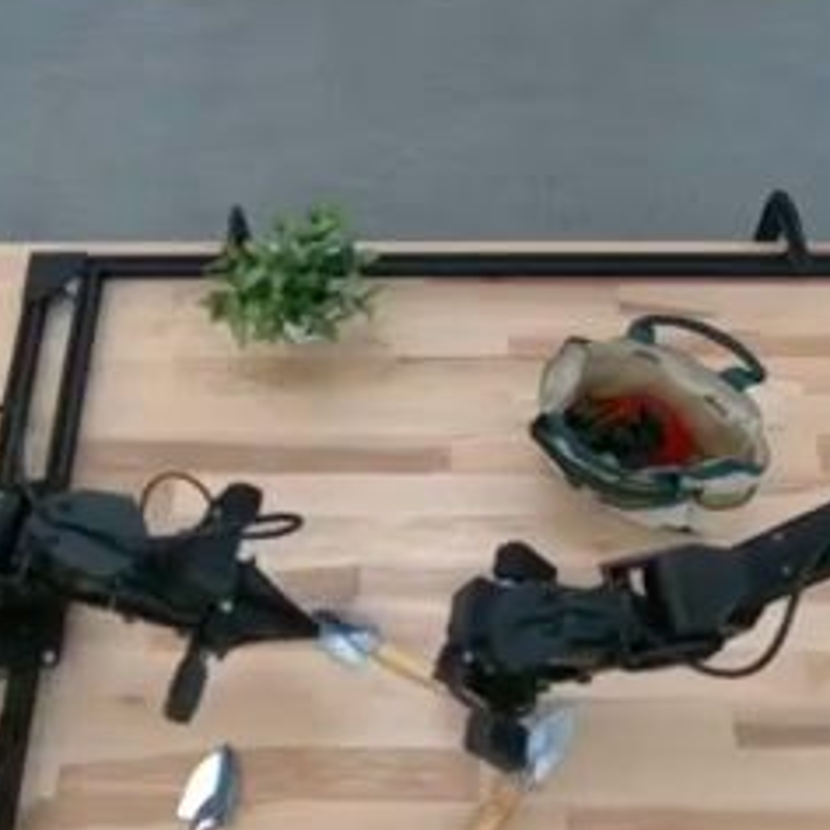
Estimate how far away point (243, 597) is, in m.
0.869
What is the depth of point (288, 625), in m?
0.863
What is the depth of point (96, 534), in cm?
74.9
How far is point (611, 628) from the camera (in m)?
0.794
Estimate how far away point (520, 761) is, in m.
0.849
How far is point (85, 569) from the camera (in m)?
0.739
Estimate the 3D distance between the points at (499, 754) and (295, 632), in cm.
18.2
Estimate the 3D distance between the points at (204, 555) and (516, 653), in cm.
23.0
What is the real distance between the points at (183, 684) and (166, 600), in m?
0.063
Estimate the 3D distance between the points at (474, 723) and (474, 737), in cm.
1.2
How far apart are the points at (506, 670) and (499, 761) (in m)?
0.068
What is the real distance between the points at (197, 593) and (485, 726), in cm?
23.5
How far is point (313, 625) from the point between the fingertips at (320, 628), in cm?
0.9
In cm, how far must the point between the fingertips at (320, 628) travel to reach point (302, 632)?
1.7
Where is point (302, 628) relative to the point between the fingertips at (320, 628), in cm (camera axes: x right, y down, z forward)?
-1.2, -0.3, -1.3
